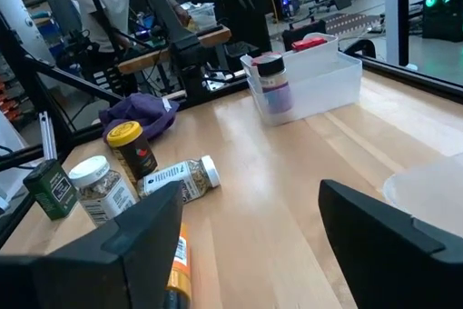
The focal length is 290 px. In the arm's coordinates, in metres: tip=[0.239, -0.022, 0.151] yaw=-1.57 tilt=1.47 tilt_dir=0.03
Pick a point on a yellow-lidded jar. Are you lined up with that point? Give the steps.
Yellow-lidded jar: pixel (128, 144)
Going straight down, the gripper lands: below the picture
Error right in the picture ~ -0.169 m
Error up in the picture ~ 0.271 m
Picture right, in the arm's axes = (cos(yaw), sin(yaw)) = (cos(-1.57), sin(-1.57)) = (0.001, -1.000)
Picture up, in the arm's axes = (-sin(yaw), cos(yaw)) = (1.000, 0.001)
Move = error right * picture right + error up * picture up = -0.169 * (0.001, -1.000) + 0.271 * (1.000, 0.001) = (0.271, 0.169) m
Target = tip + move = (0.239, -0.022) + (0.271, 0.169) = (0.510, 0.147) m
Length of the move = sqrt(0.271**2 + 0.169**2) = 0.319 m
Lined up (within 0.02 m)? 0.319 >= 0.02, so no
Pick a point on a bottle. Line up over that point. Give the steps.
Bottle: pixel (108, 198)
Going straight down, the gripper lands: below the picture
Error right in the picture ~ -0.181 m
Error up in the picture ~ 0.188 m
Picture right, in the arm's axes = (cos(yaw), sin(yaw)) = (cos(-1.57), sin(-1.57)) = (0.001, -1.000)
Picture up, in the arm's axes = (-sin(yaw), cos(yaw)) = (1.000, 0.001)
Move = error right * picture right + error up * picture up = -0.181 * (0.001, -1.000) + 0.188 * (1.000, 0.001) = (0.188, 0.181) m
Target = tip + move = (0.239, -0.022) + (0.188, 0.181) = (0.427, 0.159) m
Length of the move = sqrt(0.188**2 + 0.181**2) = 0.261 m
Lined up already (within 0.02 m)? 0.261 >= 0.02, so no
